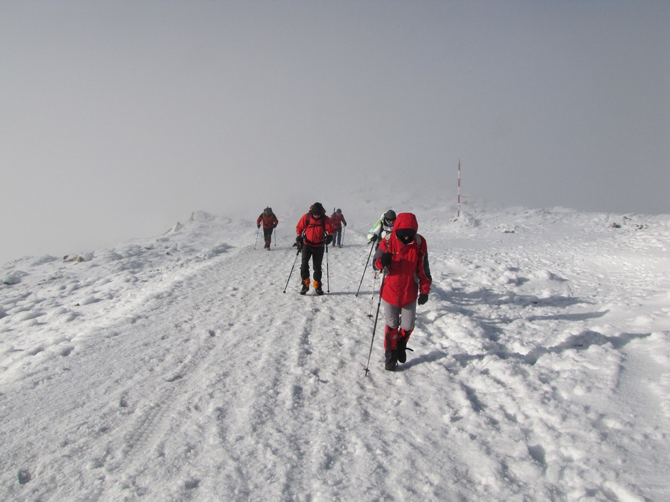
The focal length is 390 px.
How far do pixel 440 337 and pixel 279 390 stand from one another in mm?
3076

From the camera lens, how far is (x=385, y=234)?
10219 mm

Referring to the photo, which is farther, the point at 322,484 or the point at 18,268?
the point at 18,268

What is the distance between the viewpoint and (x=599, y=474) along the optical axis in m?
3.21

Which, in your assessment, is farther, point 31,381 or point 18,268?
point 18,268

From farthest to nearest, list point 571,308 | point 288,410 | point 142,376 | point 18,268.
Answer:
point 18,268, point 571,308, point 142,376, point 288,410

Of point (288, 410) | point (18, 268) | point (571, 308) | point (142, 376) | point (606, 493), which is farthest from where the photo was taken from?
point (18, 268)

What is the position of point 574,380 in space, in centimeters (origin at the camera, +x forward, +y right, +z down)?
(473, 292, 158)

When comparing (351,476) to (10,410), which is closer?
(351,476)

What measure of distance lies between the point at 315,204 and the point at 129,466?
693cm

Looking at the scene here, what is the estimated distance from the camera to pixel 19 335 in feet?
25.2

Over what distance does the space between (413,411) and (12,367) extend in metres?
5.92

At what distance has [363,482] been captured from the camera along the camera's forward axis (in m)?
3.30

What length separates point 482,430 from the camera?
4023mm

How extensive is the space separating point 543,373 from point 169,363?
17.0 feet

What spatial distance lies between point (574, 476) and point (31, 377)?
649cm

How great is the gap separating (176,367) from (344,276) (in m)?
6.89

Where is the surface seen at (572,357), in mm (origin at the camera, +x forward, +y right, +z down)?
(5336, 3267, 1470)

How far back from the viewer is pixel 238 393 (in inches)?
187

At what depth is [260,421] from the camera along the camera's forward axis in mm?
4172

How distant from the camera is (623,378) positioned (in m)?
4.72

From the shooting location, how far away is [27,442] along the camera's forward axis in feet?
12.7

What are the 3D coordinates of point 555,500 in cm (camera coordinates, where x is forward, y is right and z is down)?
(305, 173, 196)
